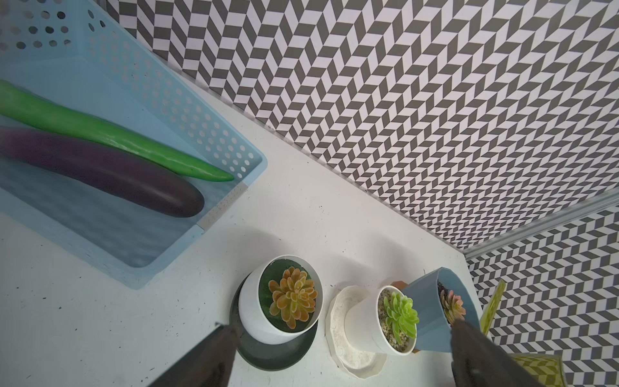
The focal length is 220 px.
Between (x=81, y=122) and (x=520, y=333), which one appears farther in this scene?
(x=520, y=333)

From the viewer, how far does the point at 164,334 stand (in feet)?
0.784

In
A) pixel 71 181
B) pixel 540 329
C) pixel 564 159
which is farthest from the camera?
pixel 540 329

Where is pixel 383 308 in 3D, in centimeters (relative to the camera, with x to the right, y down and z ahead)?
(9.3, 15.4, 34.2)

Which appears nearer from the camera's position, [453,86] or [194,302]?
[194,302]

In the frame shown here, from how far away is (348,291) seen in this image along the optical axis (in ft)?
1.337

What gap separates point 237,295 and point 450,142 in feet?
1.862

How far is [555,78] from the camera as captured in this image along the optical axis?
1.422 ft

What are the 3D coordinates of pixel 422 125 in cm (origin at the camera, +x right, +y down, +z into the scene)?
(23.4, -17.4, 51.1)

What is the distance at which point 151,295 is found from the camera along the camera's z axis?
9.75 inches

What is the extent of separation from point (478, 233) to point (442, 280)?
527mm

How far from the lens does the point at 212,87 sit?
17.56 inches

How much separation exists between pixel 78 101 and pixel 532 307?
48.26 inches

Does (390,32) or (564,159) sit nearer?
(390,32)

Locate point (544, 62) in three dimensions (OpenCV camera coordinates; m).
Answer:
(0.419, -0.256, 0.413)

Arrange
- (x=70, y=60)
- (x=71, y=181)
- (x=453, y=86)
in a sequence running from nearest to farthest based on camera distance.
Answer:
(x=71, y=181), (x=70, y=60), (x=453, y=86)

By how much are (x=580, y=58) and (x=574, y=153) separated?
10.46 inches

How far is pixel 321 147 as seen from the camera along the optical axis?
1.814 feet

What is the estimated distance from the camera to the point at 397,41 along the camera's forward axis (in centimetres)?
39.0

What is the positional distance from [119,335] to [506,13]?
2.231 feet

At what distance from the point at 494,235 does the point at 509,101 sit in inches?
22.21

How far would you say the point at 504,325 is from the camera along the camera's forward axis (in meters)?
0.778

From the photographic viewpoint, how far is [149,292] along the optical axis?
24.7cm
